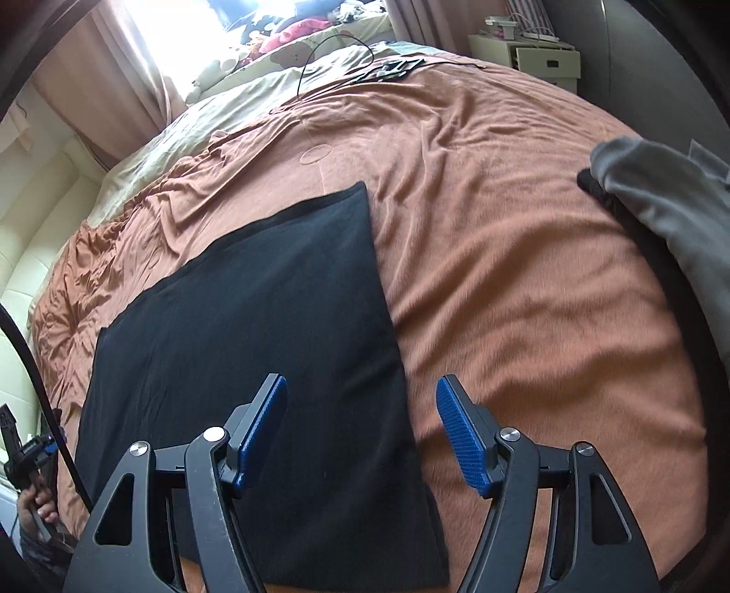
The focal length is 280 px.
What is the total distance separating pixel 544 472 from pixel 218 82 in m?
1.712

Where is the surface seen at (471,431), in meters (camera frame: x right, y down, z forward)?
(0.034, 0.039, 0.080)

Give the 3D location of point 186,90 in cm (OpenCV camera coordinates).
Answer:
(-89.9, -111.1, 96.9)

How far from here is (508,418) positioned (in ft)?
0.458

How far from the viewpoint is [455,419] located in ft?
0.308

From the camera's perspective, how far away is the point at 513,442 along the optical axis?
0.071 meters

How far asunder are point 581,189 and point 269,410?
0.957 ft

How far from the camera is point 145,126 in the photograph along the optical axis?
0.989m

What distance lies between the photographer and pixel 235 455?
6.9cm

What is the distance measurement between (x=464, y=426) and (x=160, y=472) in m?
0.097

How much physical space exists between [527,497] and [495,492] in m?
0.012

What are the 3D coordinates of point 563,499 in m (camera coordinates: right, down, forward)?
(0.059, 0.056, 0.053)

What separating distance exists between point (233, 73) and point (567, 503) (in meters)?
1.702

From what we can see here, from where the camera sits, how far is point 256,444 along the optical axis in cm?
8.1

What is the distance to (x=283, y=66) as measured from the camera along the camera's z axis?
1.033 m

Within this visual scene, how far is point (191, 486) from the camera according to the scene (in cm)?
5.3

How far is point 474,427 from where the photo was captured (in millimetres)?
81
